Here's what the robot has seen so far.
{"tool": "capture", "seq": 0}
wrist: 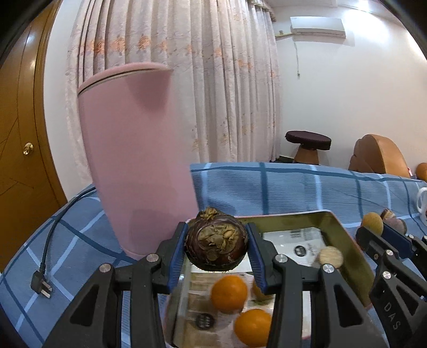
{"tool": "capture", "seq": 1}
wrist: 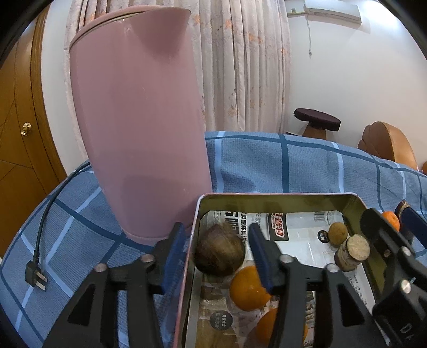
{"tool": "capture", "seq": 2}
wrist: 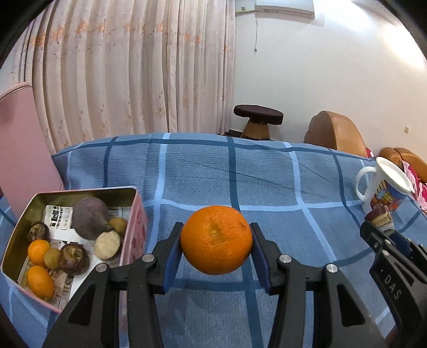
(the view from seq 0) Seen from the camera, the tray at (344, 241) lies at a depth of 0.15 m.
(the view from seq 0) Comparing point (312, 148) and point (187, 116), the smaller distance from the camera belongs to point (187, 116).
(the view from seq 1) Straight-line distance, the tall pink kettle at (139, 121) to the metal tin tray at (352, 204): 0.25 m.
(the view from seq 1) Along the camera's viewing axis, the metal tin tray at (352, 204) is 0.16 m out.
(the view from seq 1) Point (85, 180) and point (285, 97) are 2.35 m apart.
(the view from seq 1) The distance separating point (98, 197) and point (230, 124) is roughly 1.19 m.
